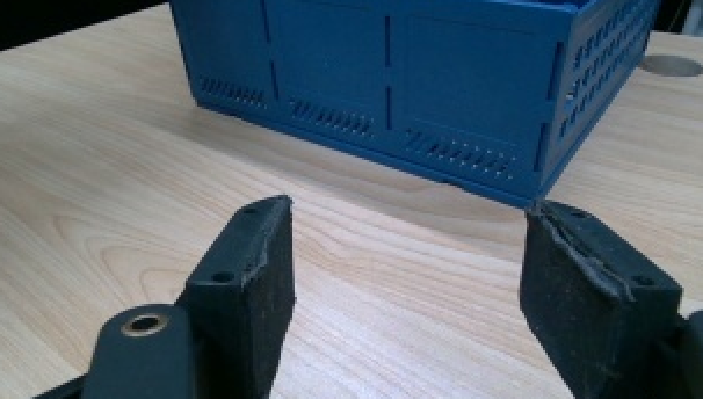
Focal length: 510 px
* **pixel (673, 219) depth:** 23.4 centimeters.
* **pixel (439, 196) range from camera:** 26.1 centimeters.
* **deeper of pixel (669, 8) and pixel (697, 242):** Pixel (669, 8).
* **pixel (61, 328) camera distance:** 20.2 centimeters.
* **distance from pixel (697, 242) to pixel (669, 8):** 170.1 centimeters.
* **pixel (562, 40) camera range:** 19.9 centimeters.
